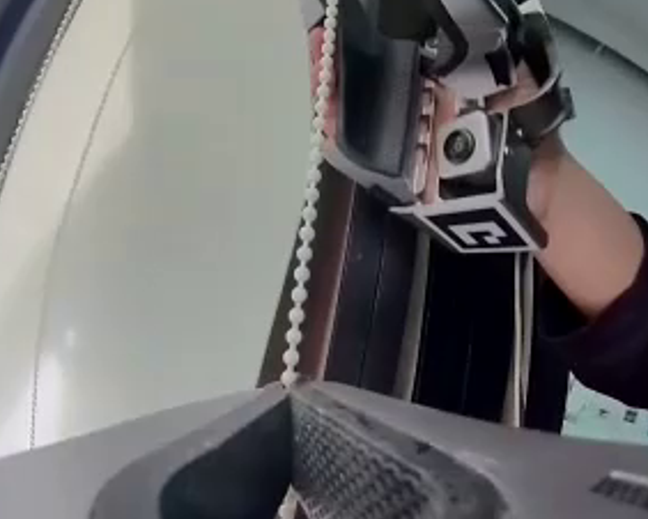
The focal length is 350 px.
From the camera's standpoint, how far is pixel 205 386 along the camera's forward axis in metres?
0.23

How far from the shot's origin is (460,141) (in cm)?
16.4

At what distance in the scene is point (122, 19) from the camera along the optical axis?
21.9 cm

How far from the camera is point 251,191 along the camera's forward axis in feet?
0.77

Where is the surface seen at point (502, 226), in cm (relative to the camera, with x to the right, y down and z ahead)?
(9.5, -1.6, 17.8)

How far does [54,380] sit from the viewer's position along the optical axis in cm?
21.8

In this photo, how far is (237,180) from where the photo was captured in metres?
0.23

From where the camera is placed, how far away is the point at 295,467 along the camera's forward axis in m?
0.10

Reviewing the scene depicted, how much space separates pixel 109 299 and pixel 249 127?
16.3 centimetres

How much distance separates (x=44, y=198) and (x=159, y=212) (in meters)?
0.10

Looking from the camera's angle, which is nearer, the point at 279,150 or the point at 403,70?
the point at 403,70

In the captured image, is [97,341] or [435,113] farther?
[97,341]

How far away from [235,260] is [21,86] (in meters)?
0.23

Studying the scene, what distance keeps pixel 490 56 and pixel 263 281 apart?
19.0 centimetres

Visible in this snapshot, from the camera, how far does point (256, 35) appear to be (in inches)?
9.25

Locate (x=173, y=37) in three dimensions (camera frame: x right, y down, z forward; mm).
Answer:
(-117, -177, 226)

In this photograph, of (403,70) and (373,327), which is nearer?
(403,70)
